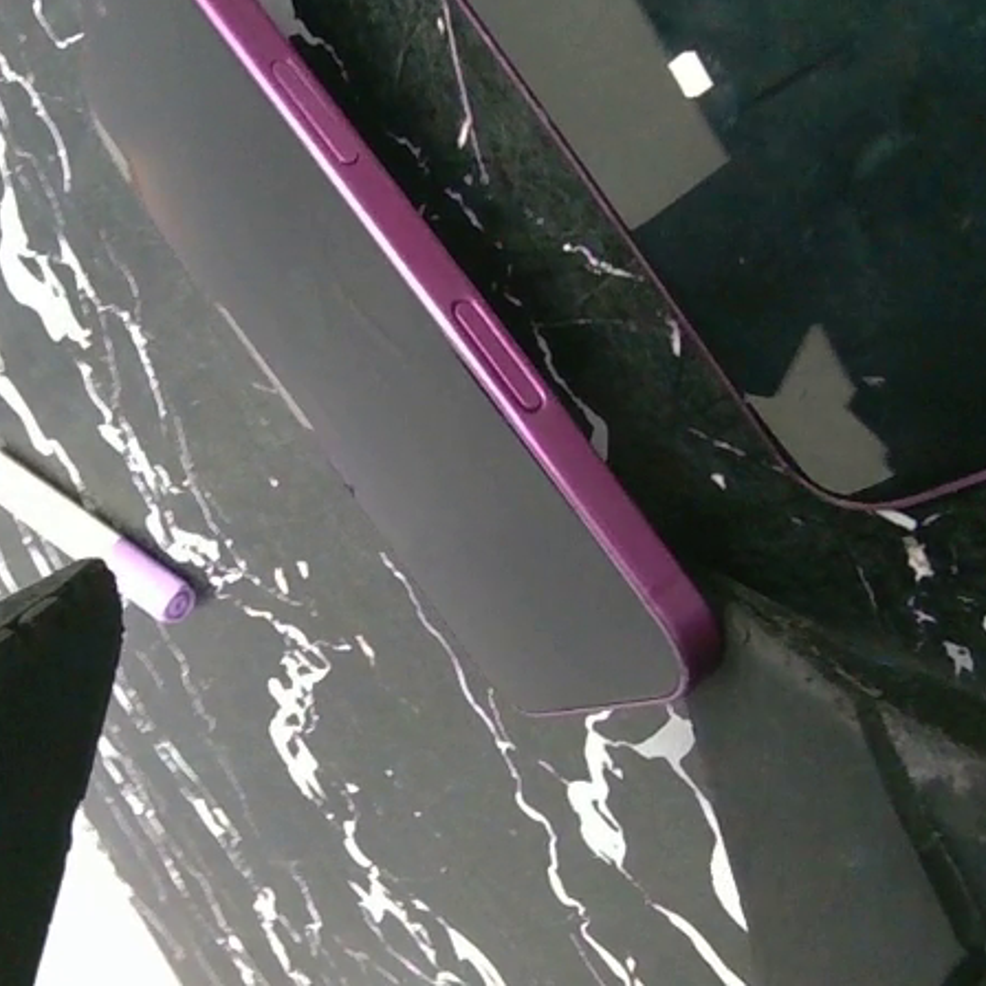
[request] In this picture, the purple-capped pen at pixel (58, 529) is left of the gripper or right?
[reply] Left, I think.
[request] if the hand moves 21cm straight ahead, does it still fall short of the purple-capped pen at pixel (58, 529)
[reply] Nope
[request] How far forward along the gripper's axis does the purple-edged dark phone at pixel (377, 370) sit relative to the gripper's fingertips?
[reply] 2.2cm ahead.
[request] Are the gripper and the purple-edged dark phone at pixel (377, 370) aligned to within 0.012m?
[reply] Nope
